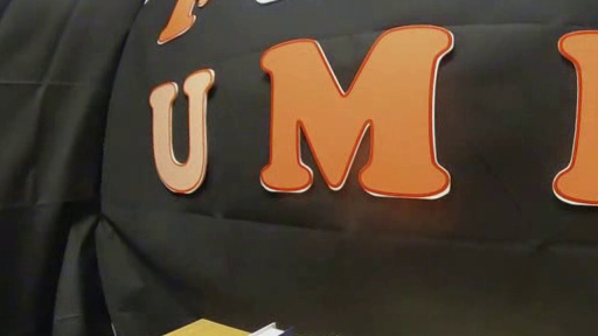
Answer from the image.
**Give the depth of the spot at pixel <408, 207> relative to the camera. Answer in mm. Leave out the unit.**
575

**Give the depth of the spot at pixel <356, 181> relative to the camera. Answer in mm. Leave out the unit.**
621

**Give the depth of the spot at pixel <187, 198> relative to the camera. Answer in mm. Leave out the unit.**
903

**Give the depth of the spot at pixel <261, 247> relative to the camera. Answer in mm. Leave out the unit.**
777

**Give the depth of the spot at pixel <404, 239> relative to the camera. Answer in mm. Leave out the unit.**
589

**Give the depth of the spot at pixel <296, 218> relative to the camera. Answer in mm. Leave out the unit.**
713

